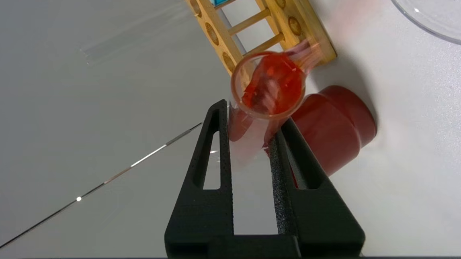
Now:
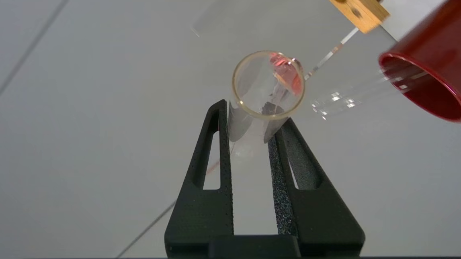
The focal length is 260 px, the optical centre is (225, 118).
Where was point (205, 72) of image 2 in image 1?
[101, 93]
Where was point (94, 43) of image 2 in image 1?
out of view
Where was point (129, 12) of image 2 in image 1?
[26, 3]
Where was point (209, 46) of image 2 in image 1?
[113, 67]
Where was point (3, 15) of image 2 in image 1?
out of view
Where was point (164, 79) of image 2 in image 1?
[50, 88]
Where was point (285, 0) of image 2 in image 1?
[198, 47]
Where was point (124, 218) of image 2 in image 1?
out of view
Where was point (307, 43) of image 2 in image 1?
[209, 91]
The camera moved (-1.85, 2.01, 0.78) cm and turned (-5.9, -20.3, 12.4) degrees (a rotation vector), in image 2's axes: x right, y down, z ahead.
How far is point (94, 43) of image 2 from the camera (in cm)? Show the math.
In image 1: out of view, so can't triangulate
Depth by eye ≈ 45.5 cm
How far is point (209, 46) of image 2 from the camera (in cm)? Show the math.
In image 1: (113, 67)
Lens distortion: small
Without the rotation = (113, 67) rotated by (5.9, 20.3, -12.4) degrees = (199, 59)
Parallax in y = 59 − 46 = 13 px
Pixels from centre = 59 − 118 = -59 px
Depth = (focal length × move down − pixels from centre × move ahead) / parallax = (260 × 2.01 − (-59) × 0.78) / 13 = (522.6 − (-46.02)) / 13 = 568.62 / 13 = 43.7 cm
